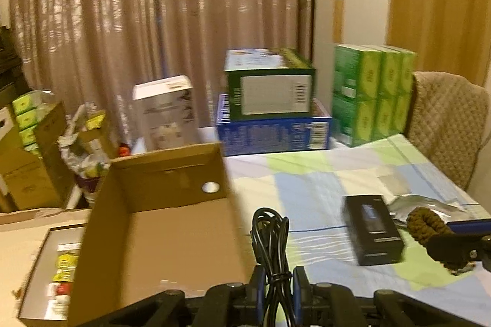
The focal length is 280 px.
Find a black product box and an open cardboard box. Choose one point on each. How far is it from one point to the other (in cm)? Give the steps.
Black product box: at (373, 229), depth ≈ 44.6 cm
Open cardboard box: at (151, 229), depth ≈ 48.7 cm
Gap in the image plane ≈ 39.3 cm
Depth gap = 48.7 - 44.6 = 4.1 cm
Straight-line distance = sqrt(gap in the image plane^2 + depth gap^2) = sqrt(39.3^2 + 4.1^2) = 39.5 cm
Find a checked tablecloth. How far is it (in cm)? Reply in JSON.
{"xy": [326, 188], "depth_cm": 59.5}
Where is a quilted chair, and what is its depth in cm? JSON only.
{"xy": [447, 123], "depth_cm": 86.9}
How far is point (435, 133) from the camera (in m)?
0.872
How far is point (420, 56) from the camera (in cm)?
75.6
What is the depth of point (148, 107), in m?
0.560
